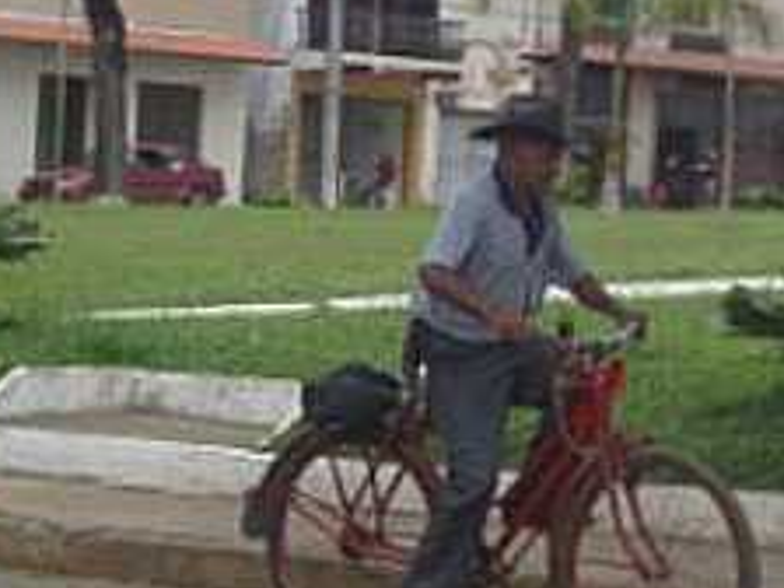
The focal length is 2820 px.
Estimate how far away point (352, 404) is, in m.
7.539
